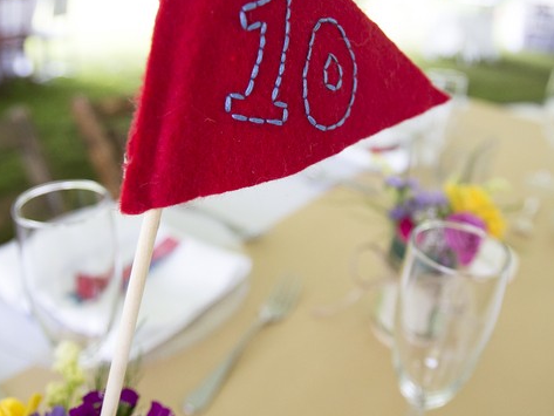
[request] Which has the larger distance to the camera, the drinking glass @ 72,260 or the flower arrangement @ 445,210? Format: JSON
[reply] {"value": "flower arrangement"}
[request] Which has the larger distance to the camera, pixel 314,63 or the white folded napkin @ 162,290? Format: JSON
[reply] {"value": "white folded napkin @ 162,290"}
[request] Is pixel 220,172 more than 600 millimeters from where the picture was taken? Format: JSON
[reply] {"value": false}
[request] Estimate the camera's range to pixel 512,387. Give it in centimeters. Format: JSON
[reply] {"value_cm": 44.7}
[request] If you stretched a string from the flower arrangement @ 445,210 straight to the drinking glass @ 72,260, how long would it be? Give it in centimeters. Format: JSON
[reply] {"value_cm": 28.9}
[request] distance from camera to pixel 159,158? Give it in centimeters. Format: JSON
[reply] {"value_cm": 22.5}
